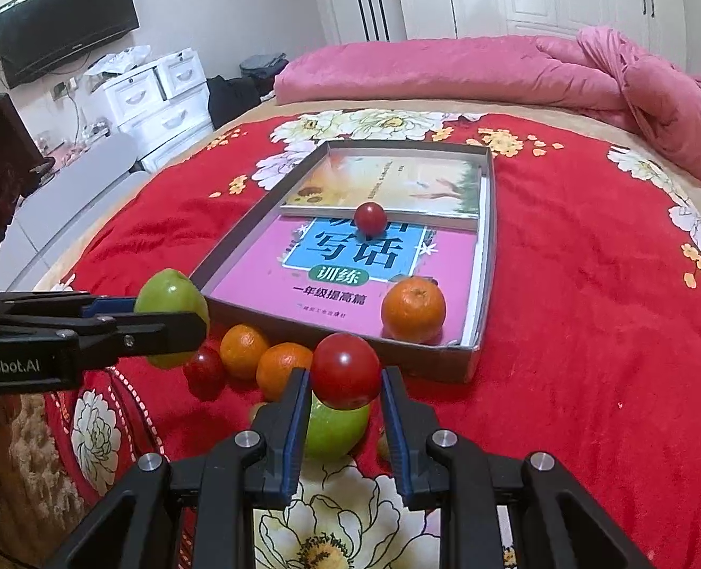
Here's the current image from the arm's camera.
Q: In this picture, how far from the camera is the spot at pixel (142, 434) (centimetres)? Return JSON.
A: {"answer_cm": 18.9}
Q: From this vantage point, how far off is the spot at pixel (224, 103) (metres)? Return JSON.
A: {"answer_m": 1.432}
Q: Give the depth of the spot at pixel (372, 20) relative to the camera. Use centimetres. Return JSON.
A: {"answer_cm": 248.5}
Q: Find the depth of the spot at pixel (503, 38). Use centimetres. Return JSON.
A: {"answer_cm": 83.6}
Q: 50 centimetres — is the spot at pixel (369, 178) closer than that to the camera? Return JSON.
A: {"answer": true}
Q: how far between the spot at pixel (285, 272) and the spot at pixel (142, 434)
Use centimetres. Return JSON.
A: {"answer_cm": 18.1}
